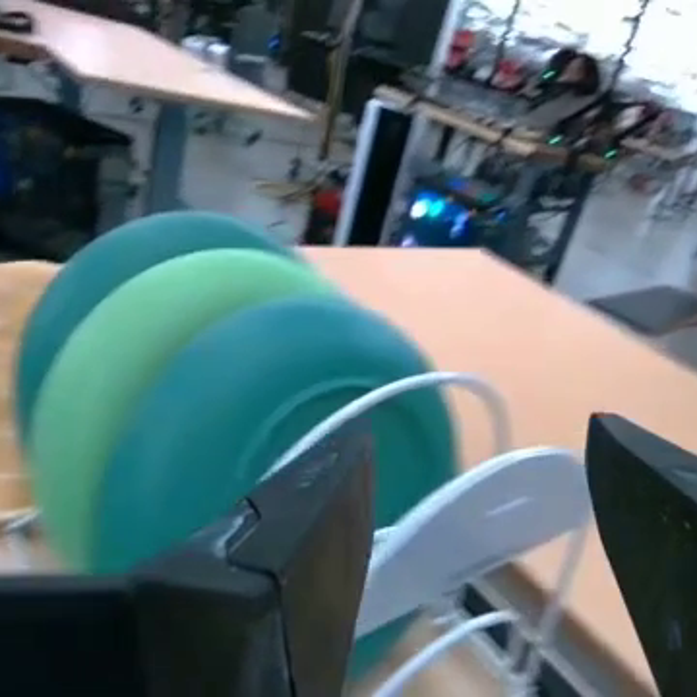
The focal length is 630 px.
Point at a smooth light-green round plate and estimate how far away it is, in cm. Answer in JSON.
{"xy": [206, 283], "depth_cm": 36.4}
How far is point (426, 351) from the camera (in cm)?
89.8
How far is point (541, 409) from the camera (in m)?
0.842
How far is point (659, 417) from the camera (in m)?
0.920
